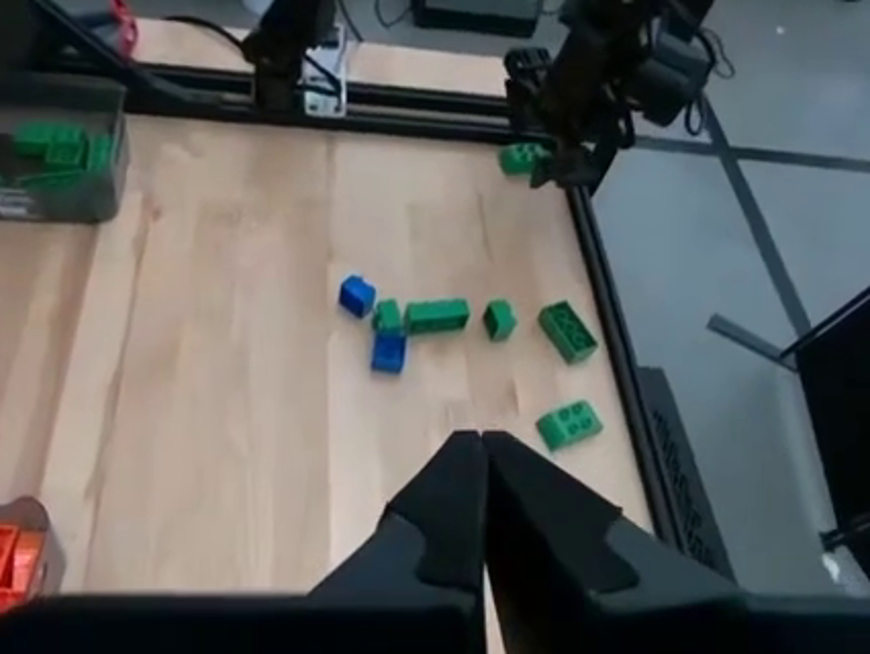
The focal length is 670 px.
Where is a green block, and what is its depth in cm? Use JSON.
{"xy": [564, 325], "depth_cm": 70.4}
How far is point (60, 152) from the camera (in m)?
0.69
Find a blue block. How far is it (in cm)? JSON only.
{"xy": [354, 291], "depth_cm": 66.5}
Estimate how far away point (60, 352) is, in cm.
60.4
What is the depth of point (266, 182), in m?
0.76
